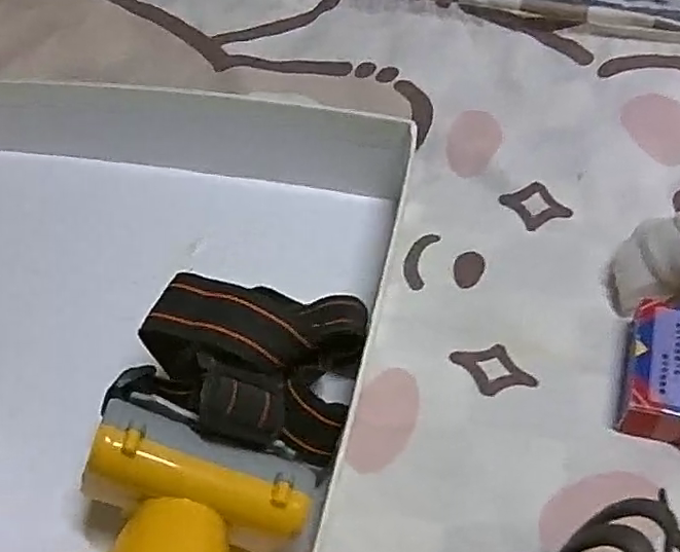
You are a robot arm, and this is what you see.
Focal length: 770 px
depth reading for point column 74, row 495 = 28.1 cm
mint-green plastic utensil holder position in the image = not in frame
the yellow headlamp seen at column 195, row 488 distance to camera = 23.3 cm
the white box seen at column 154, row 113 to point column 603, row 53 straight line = 25.8 cm
